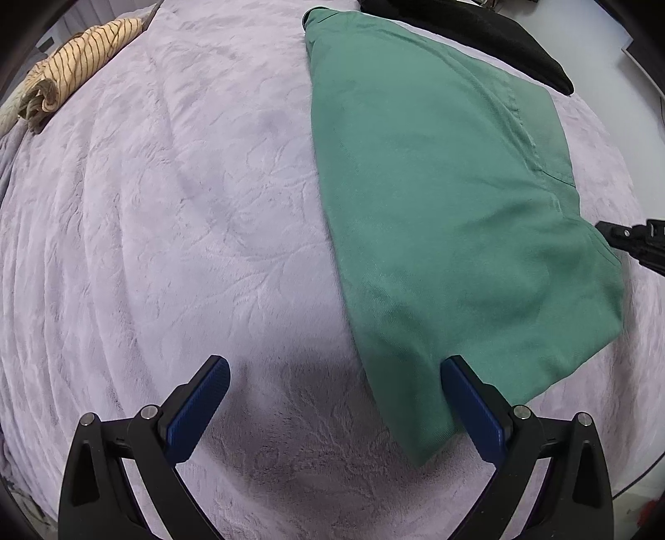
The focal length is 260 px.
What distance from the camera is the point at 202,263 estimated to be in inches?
6.99

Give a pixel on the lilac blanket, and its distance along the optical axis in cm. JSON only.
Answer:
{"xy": [166, 229], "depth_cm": 18.8}

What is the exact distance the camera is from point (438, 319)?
0.147 meters

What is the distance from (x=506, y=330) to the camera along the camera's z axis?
0.153 metres

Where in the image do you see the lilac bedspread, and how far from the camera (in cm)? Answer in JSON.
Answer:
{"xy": [187, 232], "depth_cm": 18.6}

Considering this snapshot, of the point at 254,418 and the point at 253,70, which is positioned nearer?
the point at 254,418

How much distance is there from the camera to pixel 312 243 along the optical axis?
0.186 metres

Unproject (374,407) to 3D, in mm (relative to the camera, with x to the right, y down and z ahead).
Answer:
(28, 86, 155)

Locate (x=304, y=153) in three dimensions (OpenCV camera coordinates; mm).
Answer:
(-26, -112, 207)

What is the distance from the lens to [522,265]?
0.160 m

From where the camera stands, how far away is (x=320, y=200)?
7.75 inches

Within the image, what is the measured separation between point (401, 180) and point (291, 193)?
3.44 inches

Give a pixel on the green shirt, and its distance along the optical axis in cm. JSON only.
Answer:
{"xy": [440, 216], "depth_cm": 16.2}

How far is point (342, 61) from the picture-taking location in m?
0.199

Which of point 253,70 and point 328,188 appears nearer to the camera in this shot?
point 328,188

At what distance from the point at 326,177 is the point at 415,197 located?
0.215 feet

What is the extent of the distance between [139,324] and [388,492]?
0.781 ft

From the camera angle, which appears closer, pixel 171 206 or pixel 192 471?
pixel 192 471

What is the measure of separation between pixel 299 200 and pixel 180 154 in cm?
15.0

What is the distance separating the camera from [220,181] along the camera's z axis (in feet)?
0.652
